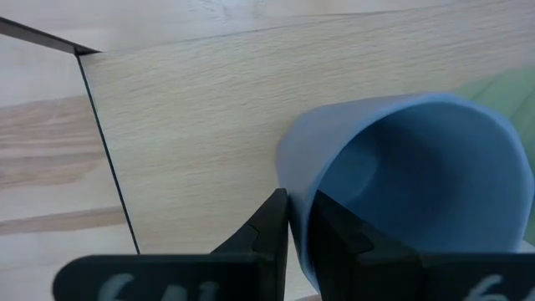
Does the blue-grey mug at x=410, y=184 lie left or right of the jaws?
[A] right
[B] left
A
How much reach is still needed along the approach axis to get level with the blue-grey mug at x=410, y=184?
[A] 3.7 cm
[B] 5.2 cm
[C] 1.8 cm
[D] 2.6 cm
A
